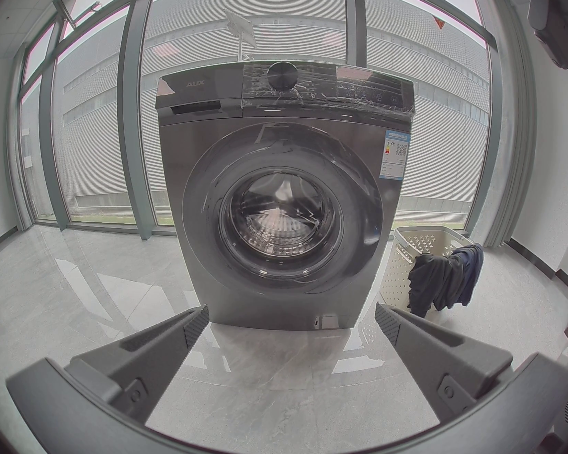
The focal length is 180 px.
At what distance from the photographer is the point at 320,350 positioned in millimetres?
574

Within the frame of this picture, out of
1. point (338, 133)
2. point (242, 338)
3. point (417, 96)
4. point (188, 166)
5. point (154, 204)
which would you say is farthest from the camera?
point (154, 204)

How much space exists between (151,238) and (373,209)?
1523 mm

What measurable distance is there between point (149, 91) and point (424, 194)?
7.236 feet

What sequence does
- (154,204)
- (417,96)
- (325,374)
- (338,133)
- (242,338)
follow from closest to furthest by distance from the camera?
1. (338,133)
2. (325,374)
3. (242,338)
4. (417,96)
5. (154,204)

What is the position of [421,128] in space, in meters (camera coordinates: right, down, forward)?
(0.983, -0.700, 0.963)

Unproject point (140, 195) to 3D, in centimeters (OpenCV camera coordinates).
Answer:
(-105.9, -22.2, 109.7)

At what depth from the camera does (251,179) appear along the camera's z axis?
38.8 cm

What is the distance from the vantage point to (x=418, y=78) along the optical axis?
2.597ft

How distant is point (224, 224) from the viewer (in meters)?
0.434

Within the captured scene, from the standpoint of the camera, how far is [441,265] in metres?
0.472

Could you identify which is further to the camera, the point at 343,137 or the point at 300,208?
the point at 300,208

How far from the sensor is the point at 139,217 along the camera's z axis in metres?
1.112

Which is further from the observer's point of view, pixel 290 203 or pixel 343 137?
pixel 290 203

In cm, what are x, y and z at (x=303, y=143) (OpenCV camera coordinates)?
(3.9, -17.0, 34.3)

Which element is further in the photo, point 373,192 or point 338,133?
point 373,192

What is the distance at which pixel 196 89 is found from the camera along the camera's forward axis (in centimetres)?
28.5

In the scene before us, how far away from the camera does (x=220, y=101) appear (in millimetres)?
297

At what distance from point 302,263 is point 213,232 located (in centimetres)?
24.8

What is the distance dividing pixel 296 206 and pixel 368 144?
214 millimetres

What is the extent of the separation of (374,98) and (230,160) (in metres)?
0.321

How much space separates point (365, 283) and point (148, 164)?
151.3 centimetres

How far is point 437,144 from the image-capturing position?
39.59 inches
